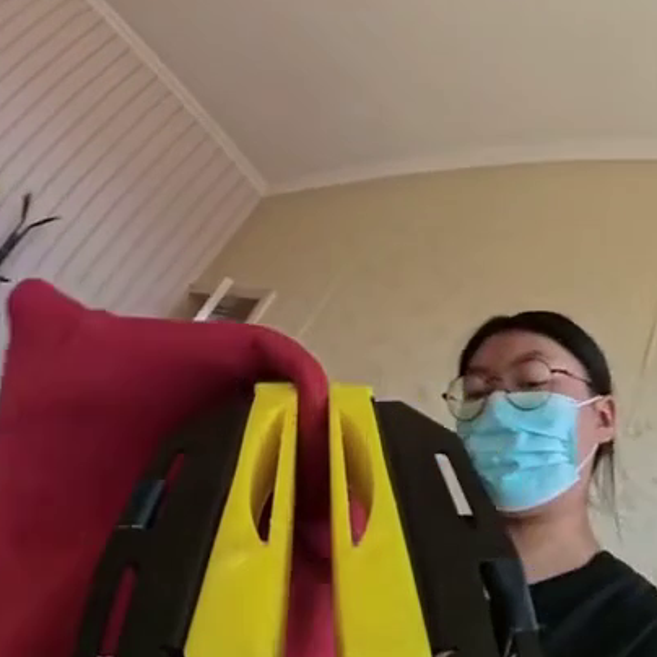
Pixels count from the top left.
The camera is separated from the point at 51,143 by 208.5 centimetres.
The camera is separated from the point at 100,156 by 227.4 centimetres.
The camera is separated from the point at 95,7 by 214.3 centimetres.
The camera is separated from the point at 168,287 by 259.2 centimetres.
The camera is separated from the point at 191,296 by 263.4 centimetres.
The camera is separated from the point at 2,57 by 184.4 centimetres.
